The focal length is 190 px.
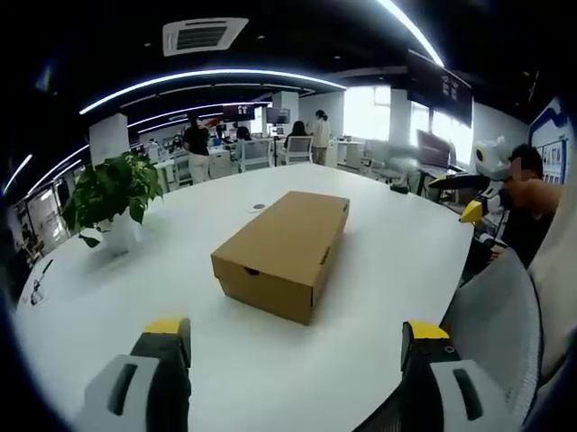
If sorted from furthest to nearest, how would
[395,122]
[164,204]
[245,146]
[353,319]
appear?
[395,122] > [245,146] > [164,204] > [353,319]

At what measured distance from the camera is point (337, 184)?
0.869 metres

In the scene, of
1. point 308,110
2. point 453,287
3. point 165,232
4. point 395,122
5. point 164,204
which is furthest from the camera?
point 308,110

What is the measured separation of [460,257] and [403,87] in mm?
4817

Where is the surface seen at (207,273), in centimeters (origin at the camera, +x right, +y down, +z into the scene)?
(-18.3, 8.0, 35.3)

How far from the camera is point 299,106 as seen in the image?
213.42 inches

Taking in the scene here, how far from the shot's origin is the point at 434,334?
2.95 inches

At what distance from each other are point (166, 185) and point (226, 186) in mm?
2477

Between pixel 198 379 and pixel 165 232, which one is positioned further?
pixel 165 232

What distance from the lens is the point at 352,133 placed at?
450.7 centimetres

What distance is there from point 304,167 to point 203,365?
3.889 ft

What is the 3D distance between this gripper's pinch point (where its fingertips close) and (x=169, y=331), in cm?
8.2

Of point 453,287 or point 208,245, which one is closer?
point 453,287

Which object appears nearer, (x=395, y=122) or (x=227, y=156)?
(x=227, y=156)

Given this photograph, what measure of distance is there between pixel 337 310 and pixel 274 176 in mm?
853

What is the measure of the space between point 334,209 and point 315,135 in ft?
11.068

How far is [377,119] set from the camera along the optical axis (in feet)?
12.655

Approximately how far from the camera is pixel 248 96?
4.949m

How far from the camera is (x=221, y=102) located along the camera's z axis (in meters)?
4.682

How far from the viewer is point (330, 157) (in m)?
3.856

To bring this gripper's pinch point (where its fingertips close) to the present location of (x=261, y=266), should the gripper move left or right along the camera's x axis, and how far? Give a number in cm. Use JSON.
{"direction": "left", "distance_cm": 4.2}

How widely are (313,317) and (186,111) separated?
6.797 m

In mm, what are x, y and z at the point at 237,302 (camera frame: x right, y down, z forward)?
(-100, 115, 293)

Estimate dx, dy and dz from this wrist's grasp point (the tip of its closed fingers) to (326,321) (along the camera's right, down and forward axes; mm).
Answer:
(47, 81, 138)

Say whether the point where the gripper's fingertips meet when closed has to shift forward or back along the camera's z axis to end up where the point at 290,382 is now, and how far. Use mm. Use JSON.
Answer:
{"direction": "forward", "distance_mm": 56}

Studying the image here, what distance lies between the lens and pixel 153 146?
3681mm

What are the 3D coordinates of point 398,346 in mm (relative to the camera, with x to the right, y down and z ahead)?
(146, 163, 210)
